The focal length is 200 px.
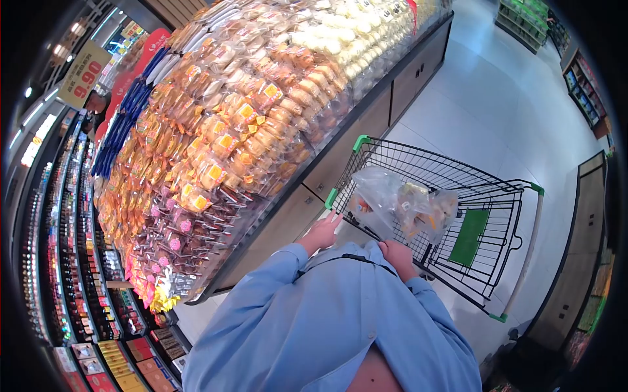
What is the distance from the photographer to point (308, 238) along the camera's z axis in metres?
0.614

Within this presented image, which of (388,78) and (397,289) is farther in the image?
(388,78)

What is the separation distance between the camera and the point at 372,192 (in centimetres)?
80.7

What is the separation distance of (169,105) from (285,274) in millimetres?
648

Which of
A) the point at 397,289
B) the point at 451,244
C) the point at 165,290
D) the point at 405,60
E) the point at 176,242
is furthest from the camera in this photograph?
the point at 405,60

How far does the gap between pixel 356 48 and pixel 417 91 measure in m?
1.159

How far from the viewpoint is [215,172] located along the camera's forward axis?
55.7 cm

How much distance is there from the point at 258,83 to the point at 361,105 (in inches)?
22.04

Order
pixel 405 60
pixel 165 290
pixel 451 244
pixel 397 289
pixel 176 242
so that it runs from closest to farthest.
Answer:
1. pixel 397 289
2. pixel 176 242
3. pixel 165 290
4. pixel 451 244
5. pixel 405 60

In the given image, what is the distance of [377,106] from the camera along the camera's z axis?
1.054m

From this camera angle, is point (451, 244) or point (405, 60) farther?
point (405, 60)

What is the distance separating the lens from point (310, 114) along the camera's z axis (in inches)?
26.20

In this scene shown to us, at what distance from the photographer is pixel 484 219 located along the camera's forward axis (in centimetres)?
63.4

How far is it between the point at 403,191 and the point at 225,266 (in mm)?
997

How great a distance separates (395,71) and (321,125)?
2.080 ft

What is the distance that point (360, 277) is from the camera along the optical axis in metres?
0.353

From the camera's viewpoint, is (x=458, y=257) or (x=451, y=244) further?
(x=451, y=244)

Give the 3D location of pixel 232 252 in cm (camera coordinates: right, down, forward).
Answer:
(-39.8, 24.6, 93.2)

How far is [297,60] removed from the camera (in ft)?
1.864

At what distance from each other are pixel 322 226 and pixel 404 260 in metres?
0.300

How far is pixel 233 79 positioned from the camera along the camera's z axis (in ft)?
1.951

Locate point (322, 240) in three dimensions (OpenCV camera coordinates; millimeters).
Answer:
(32, 118, 627)

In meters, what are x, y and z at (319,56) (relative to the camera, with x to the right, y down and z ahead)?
(0.028, -0.552, 0.611)
